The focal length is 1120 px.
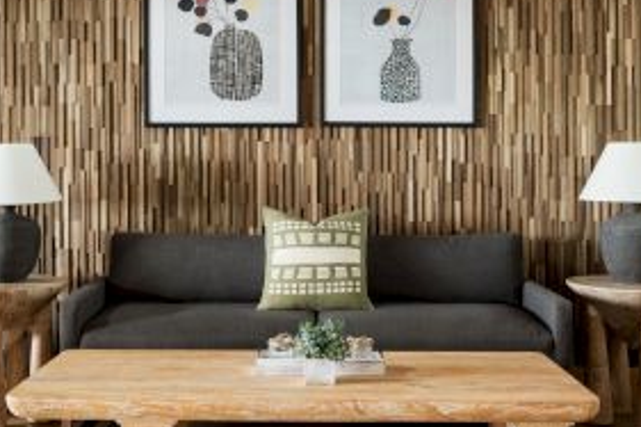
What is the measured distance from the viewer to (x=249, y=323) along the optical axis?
4497 mm

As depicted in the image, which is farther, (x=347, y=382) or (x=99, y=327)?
(x=99, y=327)

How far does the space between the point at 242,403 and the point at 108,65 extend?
98.8 inches

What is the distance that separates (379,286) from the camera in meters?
5.06

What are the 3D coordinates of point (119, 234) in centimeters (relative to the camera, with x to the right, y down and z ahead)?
(-92, 9, 513)

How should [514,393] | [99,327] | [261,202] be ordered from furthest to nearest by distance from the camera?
[261,202] → [99,327] → [514,393]

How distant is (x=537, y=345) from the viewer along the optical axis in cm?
438

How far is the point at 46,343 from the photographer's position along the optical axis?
191 inches

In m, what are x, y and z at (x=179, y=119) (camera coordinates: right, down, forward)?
(-0.67, -0.44, 5.27)

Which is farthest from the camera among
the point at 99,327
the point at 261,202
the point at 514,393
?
the point at 261,202

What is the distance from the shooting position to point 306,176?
5300mm

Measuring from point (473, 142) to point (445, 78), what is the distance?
0.33 meters

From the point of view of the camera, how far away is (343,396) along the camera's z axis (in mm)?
3270

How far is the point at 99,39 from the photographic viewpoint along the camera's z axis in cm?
526

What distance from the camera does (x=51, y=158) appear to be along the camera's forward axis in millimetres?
5283

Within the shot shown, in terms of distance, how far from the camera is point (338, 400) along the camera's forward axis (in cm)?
324

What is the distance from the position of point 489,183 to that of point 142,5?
185cm

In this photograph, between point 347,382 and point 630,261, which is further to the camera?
point 630,261

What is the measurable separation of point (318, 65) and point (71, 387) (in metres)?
2.36

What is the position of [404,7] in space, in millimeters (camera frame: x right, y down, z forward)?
(399, -969, 5223)

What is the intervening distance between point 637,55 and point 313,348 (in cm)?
259

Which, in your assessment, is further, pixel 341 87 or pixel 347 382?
pixel 341 87

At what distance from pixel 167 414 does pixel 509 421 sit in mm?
977
